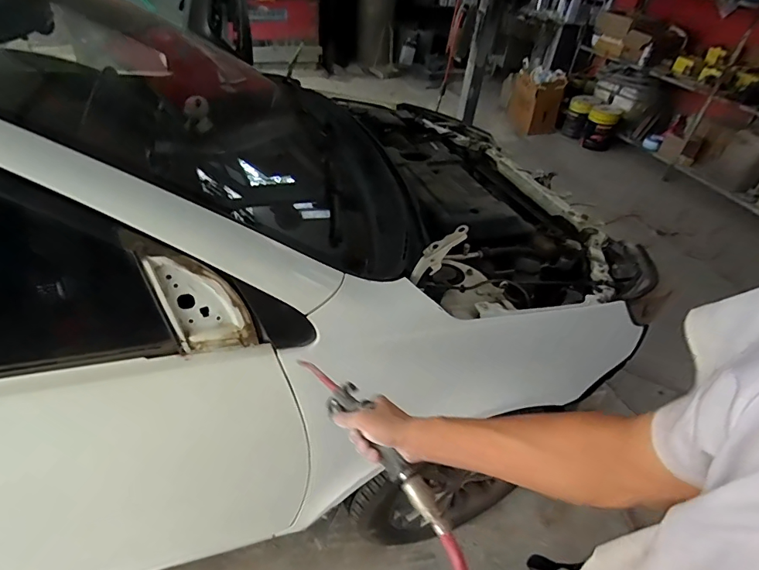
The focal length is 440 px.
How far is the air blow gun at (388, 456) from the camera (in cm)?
59.3
